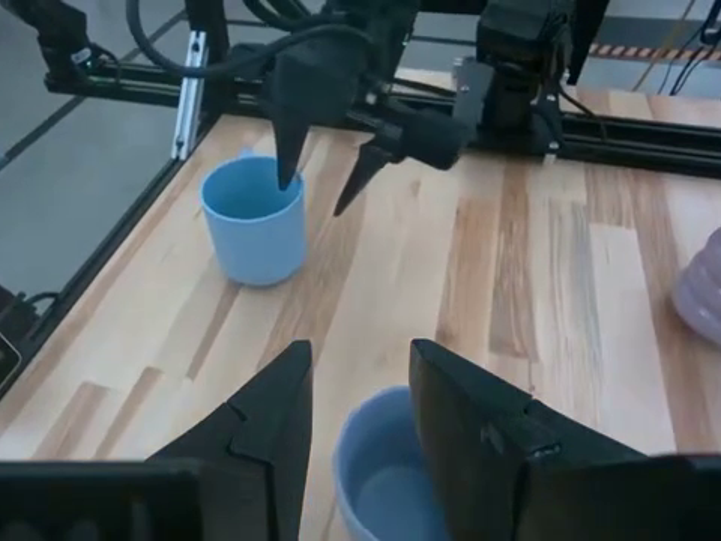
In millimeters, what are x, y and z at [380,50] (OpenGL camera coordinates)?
(12, 139, -311)

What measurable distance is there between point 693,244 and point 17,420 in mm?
619

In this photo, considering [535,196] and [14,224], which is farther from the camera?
[14,224]

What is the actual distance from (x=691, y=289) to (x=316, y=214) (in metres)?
0.337

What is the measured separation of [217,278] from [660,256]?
421 mm

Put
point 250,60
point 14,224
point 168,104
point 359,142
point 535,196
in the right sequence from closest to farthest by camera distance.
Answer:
1. point 250,60
2. point 535,196
3. point 359,142
4. point 168,104
5. point 14,224

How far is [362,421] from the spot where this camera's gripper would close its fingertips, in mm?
171

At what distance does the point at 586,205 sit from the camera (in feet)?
1.757

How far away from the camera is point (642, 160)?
22.71 inches

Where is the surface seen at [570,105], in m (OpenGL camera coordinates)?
(0.263, 0.208, -0.643)

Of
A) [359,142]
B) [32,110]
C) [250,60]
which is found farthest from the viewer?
[32,110]

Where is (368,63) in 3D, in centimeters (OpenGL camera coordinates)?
(0.4, 12.6, -29.9)

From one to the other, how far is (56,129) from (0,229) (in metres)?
0.672

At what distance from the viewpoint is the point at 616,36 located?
2.760m

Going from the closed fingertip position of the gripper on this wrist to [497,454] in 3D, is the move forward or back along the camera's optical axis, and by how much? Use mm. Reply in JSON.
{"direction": "back", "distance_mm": 42}

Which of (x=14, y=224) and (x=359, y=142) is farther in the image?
(x=14, y=224)

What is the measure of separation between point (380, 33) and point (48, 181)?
202.9 centimetres

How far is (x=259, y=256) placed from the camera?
0.405 metres

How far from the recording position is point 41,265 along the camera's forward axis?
1566 millimetres

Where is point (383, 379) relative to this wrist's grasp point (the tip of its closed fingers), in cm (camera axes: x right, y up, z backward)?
(1.7, -6.7, -27.8)

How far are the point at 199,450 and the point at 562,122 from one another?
644 millimetres

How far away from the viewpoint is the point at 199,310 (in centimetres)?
42.6

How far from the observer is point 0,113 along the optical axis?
7.261 ft

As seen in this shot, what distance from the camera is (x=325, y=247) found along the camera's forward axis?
0.484 m

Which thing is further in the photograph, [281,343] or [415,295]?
[415,295]

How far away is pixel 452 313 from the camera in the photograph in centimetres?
43.4

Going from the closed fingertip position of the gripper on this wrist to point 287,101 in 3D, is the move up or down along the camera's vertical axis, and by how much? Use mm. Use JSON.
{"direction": "up", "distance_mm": 124}
